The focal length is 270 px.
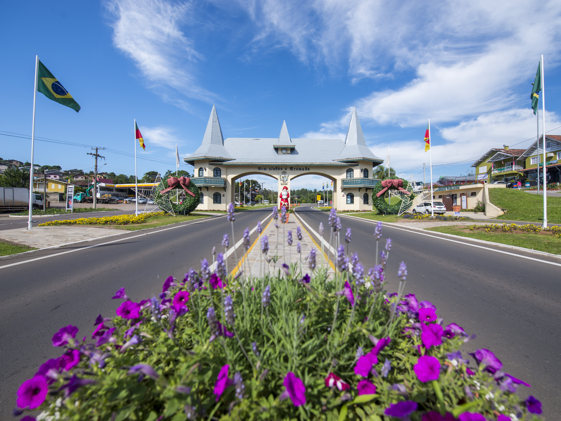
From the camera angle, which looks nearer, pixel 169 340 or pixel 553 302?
pixel 169 340

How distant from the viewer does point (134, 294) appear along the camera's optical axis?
174 inches

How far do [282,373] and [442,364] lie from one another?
1071 millimetres

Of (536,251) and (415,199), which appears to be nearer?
(536,251)

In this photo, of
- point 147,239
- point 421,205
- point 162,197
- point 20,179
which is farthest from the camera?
point 20,179

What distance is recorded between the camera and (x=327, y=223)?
56.3 feet

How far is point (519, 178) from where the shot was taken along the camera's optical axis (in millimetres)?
48170

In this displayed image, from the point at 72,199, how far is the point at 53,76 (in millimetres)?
23381

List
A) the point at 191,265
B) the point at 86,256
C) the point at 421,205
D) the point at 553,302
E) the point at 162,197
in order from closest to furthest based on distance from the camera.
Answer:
the point at 553,302, the point at 191,265, the point at 86,256, the point at 162,197, the point at 421,205

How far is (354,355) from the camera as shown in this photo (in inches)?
69.7

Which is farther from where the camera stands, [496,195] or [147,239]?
[496,195]

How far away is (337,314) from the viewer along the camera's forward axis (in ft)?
6.72

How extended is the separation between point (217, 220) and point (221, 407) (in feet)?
75.2

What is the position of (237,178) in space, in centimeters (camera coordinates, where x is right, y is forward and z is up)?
(-711, 4555, 544)

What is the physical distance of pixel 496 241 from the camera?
993cm

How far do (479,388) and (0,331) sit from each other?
500cm

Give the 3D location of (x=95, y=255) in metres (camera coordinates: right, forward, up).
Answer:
(-5.39, 8.04, -1.31)

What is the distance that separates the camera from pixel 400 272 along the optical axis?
200cm

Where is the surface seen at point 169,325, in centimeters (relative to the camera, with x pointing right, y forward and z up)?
(-83, 204, -86)

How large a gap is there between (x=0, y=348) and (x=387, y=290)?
488 centimetres

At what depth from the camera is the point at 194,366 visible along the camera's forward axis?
1.46m

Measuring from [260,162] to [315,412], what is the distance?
1664 inches

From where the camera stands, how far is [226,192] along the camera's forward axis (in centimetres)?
4367
